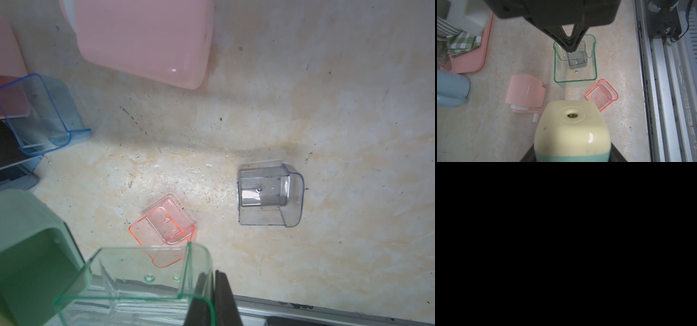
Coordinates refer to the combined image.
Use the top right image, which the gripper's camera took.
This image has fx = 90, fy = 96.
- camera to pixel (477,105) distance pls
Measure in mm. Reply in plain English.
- It's roughly 274 millimeters from the lens.
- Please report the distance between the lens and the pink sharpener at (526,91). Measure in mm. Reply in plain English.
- The depth is 178 millimeters.
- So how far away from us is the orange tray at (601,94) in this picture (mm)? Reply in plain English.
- I'd say 228 millimeters.
